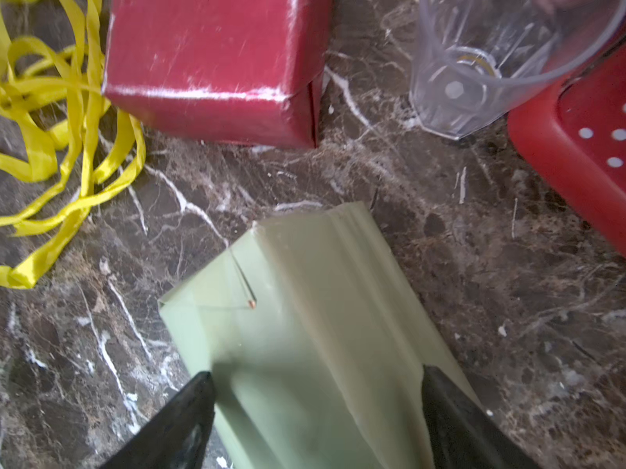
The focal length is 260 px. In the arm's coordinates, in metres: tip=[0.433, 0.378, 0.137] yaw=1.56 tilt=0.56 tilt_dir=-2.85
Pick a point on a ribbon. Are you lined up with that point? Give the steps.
Ribbon: pixel (15, 93)
Going straight down, the gripper lands at: (318, 382)
Offset right in the picture ≈ -0.332 m
Offset up in the picture ≈ 0.189 m
Picture right, in the arm's axes = (cos(yaw), sin(yaw)) = (cos(1.56), sin(1.56)) = (0.011, 1.000)
Picture up, in the arm's axes = (-sin(yaw), cos(yaw)) = (-1.000, 0.011)
Move = offset right · picture right + offset up · picture up = -0.332 · (0.011, 1.000) + 0.189 · (-1.000, 0.011) = (-0.193, -0.330) m
Target = tip + move = (0.433, 0.378) + (-0.193, -0.330) = (0.240, 0.048) m
Distance to move = √((-0.193)² + (-0.330)²) = 0.382 m
Lined up (within 0.02 m)? 0.382 ≥ 0.02, so no
